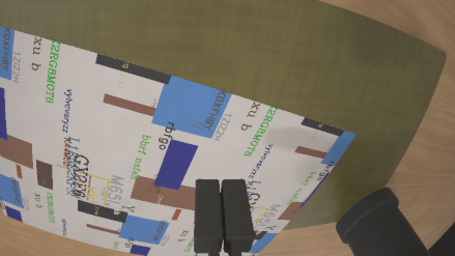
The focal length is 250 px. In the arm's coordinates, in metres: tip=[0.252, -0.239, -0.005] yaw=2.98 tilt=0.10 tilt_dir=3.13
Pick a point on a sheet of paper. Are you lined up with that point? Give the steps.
Sheet of paper: pixel (136, 147)
Spot straight below the gripper: (205, 119)
Error right in the picture ≈ -0.047 m
Error up in the picture ≈ -0.021 m
Picture right, in the arm's axes = (cos(yaw), sin(yaw)) = (cos(2.98), sin(2.98)) = (-0.987, 0.161)
Picture up, in the arm's axes = (-sin(yaw), cos(yaw)) = (-0.161, -0.987)
Move = error right * picture right + error up * picture up = -0.047 * (-0.987, 0.161) + (-0.021) * (-0.161, -0.987) = (0.050, 0.013) m
Goal = tip + move = (0.252, -0.239) + (0.050, 0.013) = (0.302, -0.226) m
Distance to move = sqrt(0.050^2 + 0.013^2) = 0.052 m
Lined up (within 0.02 m)? 0.052 >= 0.02, so no
